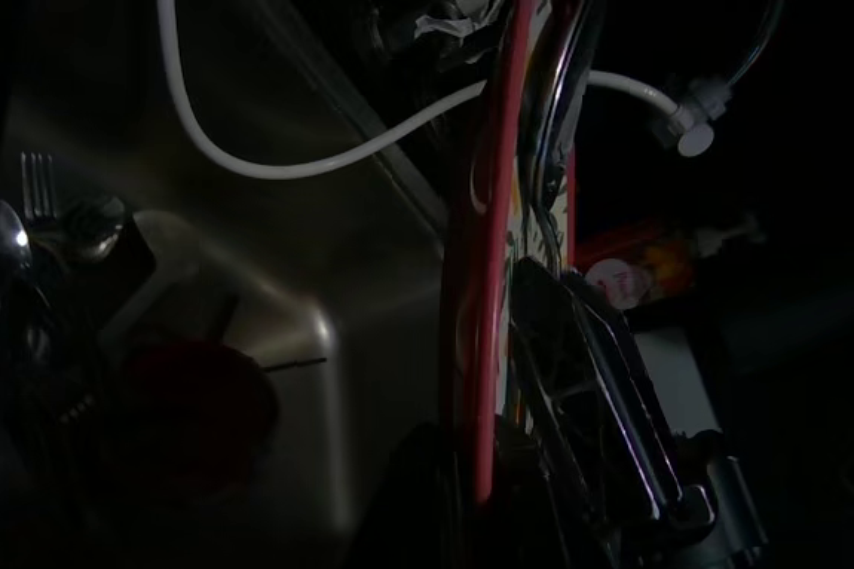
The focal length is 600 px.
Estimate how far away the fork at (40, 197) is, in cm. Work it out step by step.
Real size ≈ 5.1 cm
Edges: (38, 154), (42, 230)
Size in pixels = √((42 − 38)² + (230 − 154)²) = 76 px
Depth = focal length × real size / size in pixels = 600 × 5.1 / 76 = 40.3 cm
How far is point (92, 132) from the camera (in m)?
0.41
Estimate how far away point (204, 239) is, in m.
0.52
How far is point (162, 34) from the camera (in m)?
0.33
